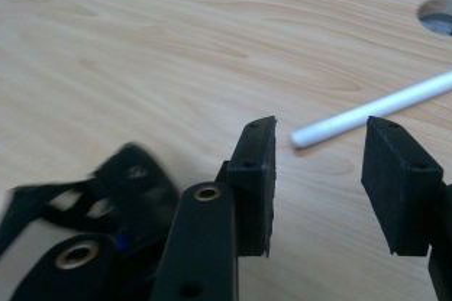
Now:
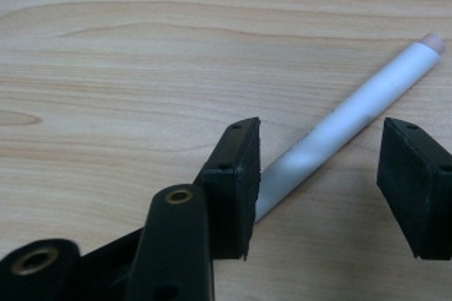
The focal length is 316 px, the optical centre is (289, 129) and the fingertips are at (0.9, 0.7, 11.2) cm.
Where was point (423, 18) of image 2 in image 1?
out of view
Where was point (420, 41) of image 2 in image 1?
out of view
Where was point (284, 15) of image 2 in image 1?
[393, 38]
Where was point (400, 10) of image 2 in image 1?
out of view
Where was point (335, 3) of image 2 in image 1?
[425, 38]
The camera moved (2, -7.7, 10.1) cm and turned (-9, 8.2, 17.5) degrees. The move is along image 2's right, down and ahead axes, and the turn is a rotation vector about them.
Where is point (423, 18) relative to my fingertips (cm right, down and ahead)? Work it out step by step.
Match in image 1: out of view, so can't triangulate
Depth ≈ 14.0 cm
Right of the camera = (x - centre x) × depth / focal length = (423 - 289) × 14.0 / 316 = 5.9 cm
Down from the camera = (y - centre y) × depth / focal length = (18 - 129) × 14.0 / 316 = -4.9 cm
From the fingertips = (right, down, depth) - fingertips = (5.9, -4.9, 14.0) - (0.9, 0.7, 11.2) = (5.0, -5.6, 2.8) cm
Between the fingers? no
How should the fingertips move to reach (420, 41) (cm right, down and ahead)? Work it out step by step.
Match in image 1: out of view, so can't triangulate
Depth ≈ 12.6 cm
Right of the camera = (x - centre x) × depth / focal length = (420 - 289) × 12.6 / 316 = 5.2 cm
Down from the camera = (y - centre y) × depth / focal length = (41 - 129) × 12.6 / 316 = -3.5 cm
From the fingertips = (right, down, depth) - fingertips = (5.2, -3.5, 12.6) - (0.9, 0.7, 11.2) = (4.3, -4.2, 1.4) cm
Between the fingers? no
